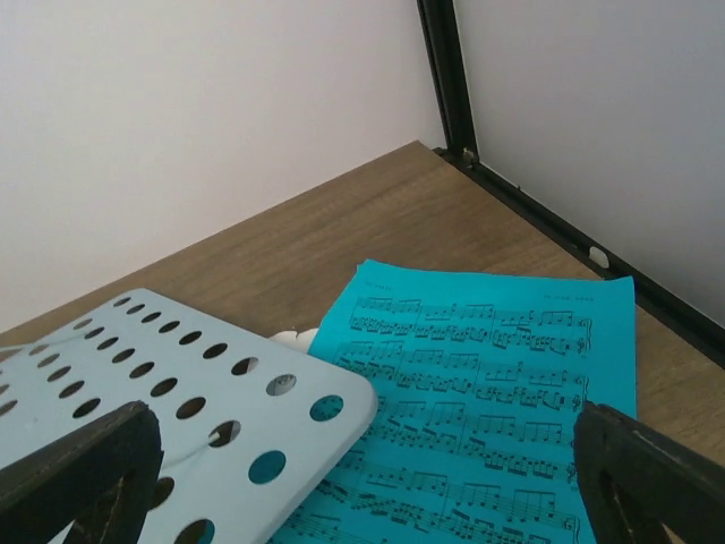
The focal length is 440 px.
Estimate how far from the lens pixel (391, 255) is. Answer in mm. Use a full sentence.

From the lens, pixel (391, 255) is about 408 millimeters away.

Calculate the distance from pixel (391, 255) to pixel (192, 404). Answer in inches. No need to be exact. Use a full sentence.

A straight line from pixel (391, 255) to pixel (192, 404) would be 8 inches long.

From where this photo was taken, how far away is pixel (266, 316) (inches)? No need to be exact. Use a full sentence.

Seen from the camera, pixel (266, 316) lies at a depth of 16 inches.

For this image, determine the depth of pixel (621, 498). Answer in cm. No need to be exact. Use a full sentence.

The camera is separated from pixel (621, 498) by 8 centimeters.

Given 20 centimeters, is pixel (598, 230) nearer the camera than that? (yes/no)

no

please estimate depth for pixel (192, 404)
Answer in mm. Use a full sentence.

Measured from the camera, pixel (192, 404) is 291 millimeters away.

